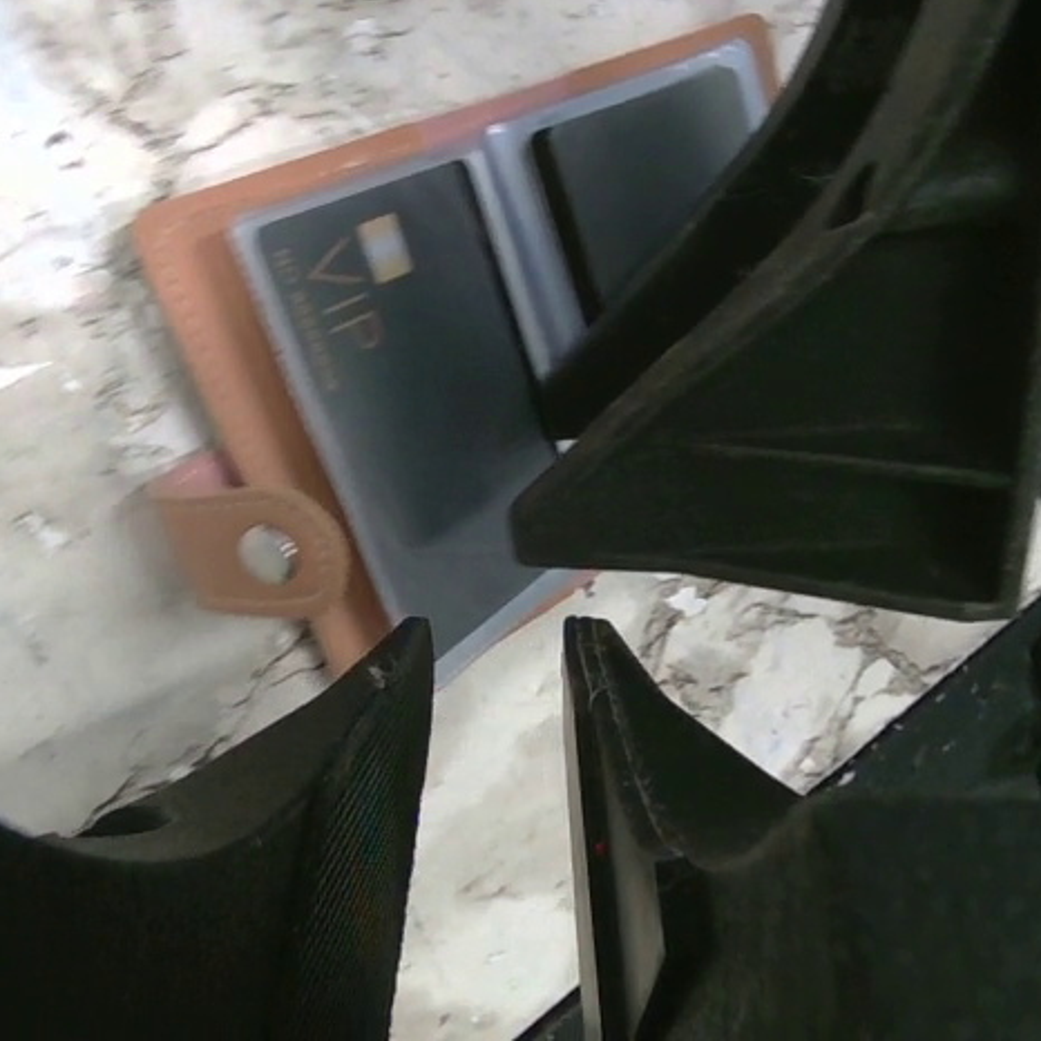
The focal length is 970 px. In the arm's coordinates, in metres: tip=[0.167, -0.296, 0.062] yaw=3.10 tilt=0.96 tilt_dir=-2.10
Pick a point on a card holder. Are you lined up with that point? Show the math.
Card holder: at (275, 559)
Spot straight below the gripper: (383, 603)
Error right in the picture ~ -0.023 m
Error up in the picture ~ 0.011 m
Picture right, in the arm's axes = (cos(yaw), sin(yaw)) = (cos(3.10), sin(3.10)) = (-0.999, 0.042)
Picture up, in the arm's axes = (-sin(yaw), cos(yaw)) = (-0.042, -0.999)
Move = error right * picture right + error up * picture up = -0.023 * (-0.999, 0.042) + 0.011 * (-0.042, -0.999) = (0.023, -0.012) m
Goal = tip + move = (0.167, -0.296) + (0.023, -0.012) = (0.190, -0.308) m
Distance to move = sqrt(0.023**2 + (-0.012)**2) = 0.026 m
Lined up (within 0.02 m)? 0.026 >= 0.02, so no
